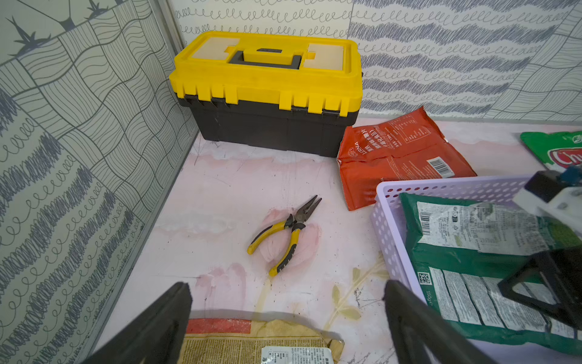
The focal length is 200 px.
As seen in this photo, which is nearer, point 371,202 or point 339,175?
point 371,202

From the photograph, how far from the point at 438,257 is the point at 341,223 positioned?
148 millimetres

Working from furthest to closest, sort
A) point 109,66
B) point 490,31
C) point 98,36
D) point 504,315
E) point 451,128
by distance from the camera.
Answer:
1. point 451,128
2. point 490,31
3. point 109,66
4. point 98,36
5. point 504,315

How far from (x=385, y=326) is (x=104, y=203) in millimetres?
462

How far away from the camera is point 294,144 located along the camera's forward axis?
457mm

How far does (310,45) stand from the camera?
0.401 m

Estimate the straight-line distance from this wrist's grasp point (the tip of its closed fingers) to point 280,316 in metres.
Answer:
0.239

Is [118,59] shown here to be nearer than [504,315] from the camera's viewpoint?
No

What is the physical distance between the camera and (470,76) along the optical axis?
1.612 ft

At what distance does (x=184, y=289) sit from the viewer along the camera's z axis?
0.299ft

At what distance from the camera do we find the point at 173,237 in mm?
361

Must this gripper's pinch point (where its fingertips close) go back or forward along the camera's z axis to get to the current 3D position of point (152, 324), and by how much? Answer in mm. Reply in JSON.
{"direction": "back", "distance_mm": 25}

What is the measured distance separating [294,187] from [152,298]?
0.947 feet

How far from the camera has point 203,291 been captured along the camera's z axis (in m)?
0.311

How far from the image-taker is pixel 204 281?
319mm

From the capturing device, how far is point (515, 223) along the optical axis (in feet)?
1.028

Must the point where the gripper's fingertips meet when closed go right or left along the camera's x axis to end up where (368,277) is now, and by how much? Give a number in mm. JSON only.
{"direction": "right", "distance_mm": 126}

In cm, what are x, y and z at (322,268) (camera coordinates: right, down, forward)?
(5.7, 13.7, 32.6)

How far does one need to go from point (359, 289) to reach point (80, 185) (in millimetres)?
432

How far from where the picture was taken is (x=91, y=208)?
0.310m

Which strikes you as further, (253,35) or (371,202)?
(253,35)

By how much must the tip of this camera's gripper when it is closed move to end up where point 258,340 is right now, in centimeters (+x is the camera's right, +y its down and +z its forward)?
(-3.8, 14.7, 16.7)

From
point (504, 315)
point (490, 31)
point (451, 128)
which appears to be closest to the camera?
point (504, 315)

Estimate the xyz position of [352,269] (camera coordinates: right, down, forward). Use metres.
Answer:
(0.104, 0.138, 0.324)

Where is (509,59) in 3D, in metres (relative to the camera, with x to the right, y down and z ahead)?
(0.502, -0.247, 0.459)

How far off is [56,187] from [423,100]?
75.0 cm

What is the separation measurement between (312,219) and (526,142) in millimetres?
544
